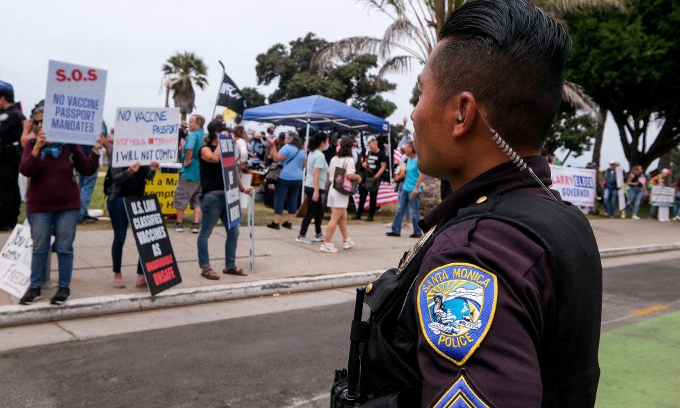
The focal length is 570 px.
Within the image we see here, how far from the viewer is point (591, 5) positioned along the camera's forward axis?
14547mm

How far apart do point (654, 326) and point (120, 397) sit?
18.6 ft

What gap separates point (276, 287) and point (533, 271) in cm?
628

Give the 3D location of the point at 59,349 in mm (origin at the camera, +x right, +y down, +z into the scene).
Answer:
(-2358, 1220, 4770)

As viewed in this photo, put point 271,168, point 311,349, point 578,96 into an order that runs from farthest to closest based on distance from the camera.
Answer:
point 578,96 → point 271,168 → point 311,349

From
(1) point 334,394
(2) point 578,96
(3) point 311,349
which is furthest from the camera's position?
(2) point 578,96

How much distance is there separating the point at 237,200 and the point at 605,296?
522cm

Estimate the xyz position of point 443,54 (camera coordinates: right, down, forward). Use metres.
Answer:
(0.22, -0.32, 1.23)

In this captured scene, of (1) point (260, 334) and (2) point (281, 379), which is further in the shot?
(1) point (260, 334)

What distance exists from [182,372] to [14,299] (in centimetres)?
249

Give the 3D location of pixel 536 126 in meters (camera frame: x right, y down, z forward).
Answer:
(0.41, -0.16, 1.19)

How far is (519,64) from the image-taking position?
1141mm

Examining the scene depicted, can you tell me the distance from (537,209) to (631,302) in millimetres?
7414

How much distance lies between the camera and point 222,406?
383cm

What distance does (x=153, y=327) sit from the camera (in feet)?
18.1

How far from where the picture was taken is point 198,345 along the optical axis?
5.03m

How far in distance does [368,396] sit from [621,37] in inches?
920

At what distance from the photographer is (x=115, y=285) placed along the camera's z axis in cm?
636

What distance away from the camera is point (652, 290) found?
27.9 ft

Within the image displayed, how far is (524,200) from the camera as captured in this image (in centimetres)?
113

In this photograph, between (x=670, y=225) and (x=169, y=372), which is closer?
(x=169, y=372)

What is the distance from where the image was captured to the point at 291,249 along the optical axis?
9461 millimetres
